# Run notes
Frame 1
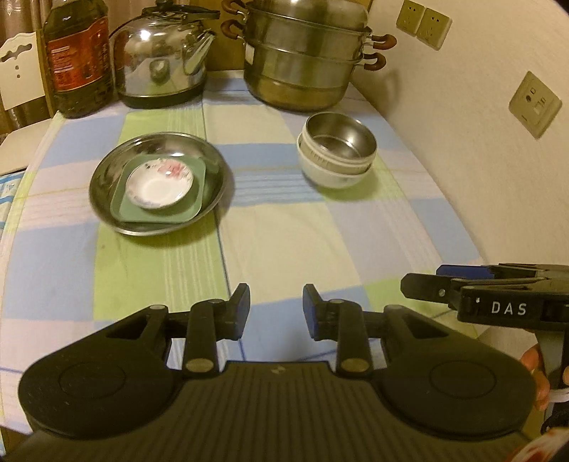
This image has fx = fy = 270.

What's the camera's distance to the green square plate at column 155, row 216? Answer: Approx. 34.5cm.
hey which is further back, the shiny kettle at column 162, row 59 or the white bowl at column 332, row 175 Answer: The shiny kettle.
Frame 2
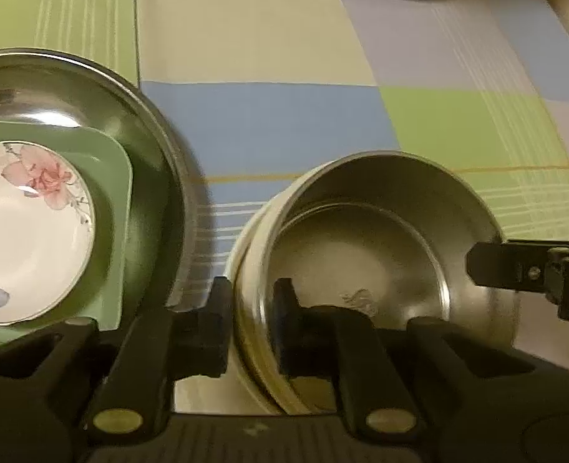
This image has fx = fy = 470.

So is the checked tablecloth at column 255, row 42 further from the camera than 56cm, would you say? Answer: No.
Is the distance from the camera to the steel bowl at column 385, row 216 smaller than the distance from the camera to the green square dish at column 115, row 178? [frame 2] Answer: Yes.
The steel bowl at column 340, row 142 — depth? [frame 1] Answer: Approx. 42.3cm.
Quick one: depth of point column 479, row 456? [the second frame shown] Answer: Approx. 5.4cm.
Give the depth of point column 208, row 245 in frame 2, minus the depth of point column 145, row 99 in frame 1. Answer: -22.0cm.
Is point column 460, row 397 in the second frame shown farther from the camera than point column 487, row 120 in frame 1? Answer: No.
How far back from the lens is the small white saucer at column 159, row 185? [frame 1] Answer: Approx. 37.8cm.
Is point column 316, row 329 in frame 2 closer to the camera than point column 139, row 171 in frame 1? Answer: Yes.
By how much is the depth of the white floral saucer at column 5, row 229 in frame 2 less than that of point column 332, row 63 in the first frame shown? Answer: 23.2cm.
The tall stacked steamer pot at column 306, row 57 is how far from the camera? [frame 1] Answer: Approx. 44.0cm.
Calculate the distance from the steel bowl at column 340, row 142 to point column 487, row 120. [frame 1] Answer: Approx. 30.5cm.
